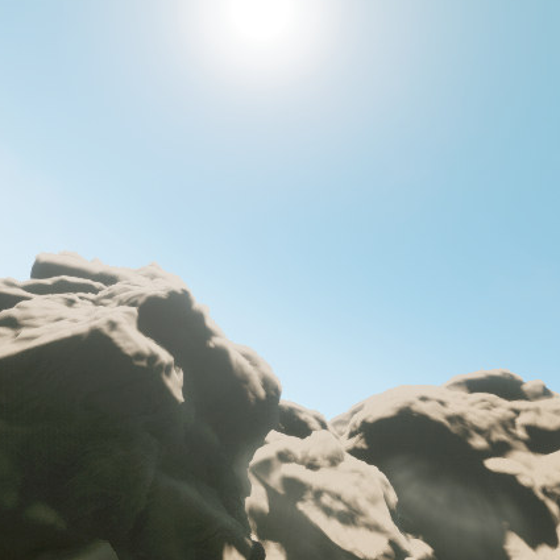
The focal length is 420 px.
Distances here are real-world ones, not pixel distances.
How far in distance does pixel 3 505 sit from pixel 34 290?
32084mm

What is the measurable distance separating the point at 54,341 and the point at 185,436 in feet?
67.8

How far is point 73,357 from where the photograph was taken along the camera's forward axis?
4464 cm

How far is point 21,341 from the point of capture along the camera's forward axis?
4442cm

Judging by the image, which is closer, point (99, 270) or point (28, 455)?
point (28, 455)

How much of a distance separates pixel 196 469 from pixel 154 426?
11.4 metres

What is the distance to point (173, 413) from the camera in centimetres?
5083

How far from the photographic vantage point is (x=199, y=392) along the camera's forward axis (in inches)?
2429

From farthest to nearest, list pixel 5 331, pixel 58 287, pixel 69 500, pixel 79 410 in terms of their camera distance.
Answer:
pixel 58 287 > pixel 5 331 > pixel 79 410 > pixel 69 500

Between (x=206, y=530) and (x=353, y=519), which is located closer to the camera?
(x=206, y=530)

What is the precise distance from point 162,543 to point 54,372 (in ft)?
67.6

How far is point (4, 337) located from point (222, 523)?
31.8 metres

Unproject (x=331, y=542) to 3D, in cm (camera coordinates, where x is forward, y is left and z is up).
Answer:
(7542, -952, -4866)

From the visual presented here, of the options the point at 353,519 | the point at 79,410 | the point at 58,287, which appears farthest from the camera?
the point at 353,519

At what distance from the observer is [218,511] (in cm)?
4963

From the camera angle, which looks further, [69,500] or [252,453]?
[252,453]

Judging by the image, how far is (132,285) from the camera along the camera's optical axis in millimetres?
65573

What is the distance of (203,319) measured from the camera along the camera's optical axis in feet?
226

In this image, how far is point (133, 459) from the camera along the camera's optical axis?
43.1 metres

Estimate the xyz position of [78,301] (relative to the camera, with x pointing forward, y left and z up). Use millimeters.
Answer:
(58423, 27624, -3207)

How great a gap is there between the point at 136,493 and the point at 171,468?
457 inches

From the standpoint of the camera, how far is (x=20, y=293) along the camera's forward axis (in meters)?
54.7

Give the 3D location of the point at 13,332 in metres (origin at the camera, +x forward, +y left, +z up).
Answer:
(46.57, 29.09, -6.02)
